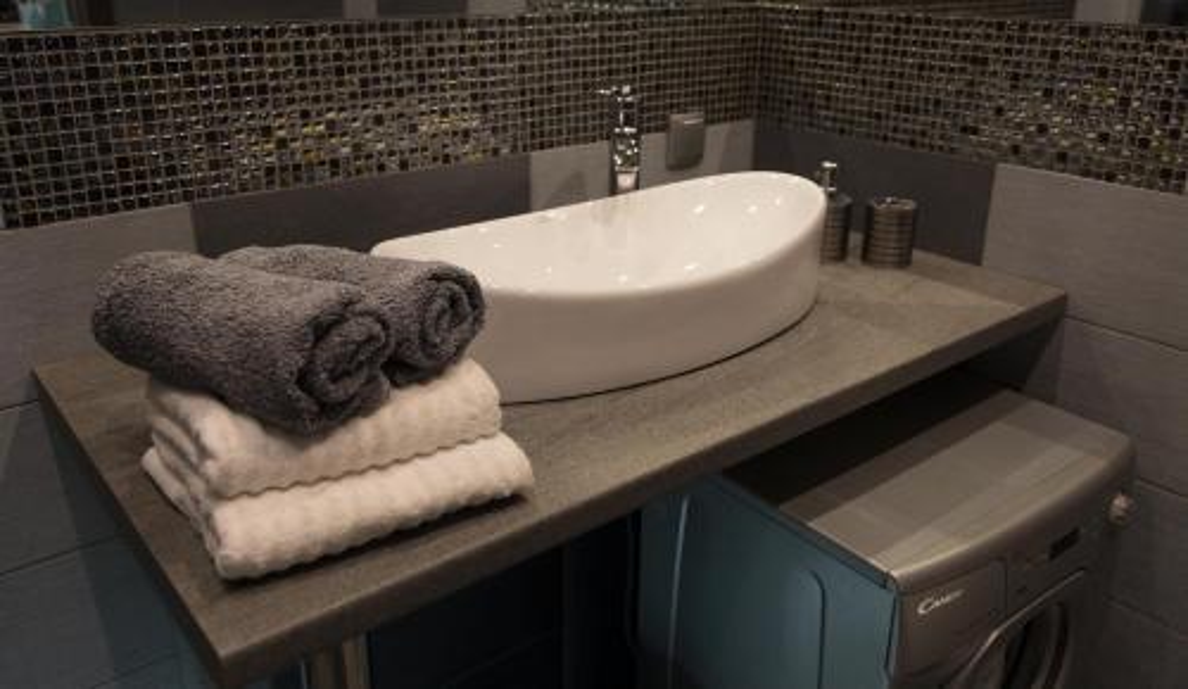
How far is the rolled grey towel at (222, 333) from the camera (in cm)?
78.7
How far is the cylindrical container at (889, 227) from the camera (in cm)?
150.2
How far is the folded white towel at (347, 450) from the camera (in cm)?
80.0
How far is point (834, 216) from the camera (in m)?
1.53
